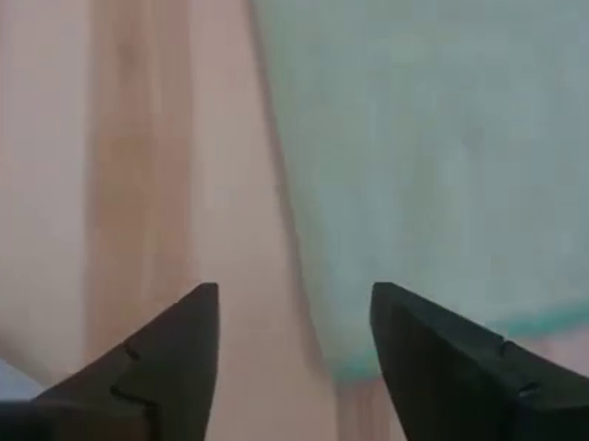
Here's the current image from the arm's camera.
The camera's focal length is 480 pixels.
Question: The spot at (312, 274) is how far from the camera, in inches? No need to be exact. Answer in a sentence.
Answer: The distance from the camera to the spot at (312, 274) is 7 in.

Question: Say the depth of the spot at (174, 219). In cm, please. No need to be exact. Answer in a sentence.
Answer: The spot at (174, 219) appears at a camera distance of 17 cm.

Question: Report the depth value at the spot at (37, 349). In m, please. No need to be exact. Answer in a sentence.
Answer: Seen from the camera, the spot at (37, 349) lies at a depth of 0.16 m.

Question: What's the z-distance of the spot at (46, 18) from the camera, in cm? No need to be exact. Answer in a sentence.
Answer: The spot at (46, 18) lies at roughly 18 cm from the camera.

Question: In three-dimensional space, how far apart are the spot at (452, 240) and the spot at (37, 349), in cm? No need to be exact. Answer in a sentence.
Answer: The 3D distance between the spot at (452, 240) and the spot at (37, 349) comes to 16 cm.

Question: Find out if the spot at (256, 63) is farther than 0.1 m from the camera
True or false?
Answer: true

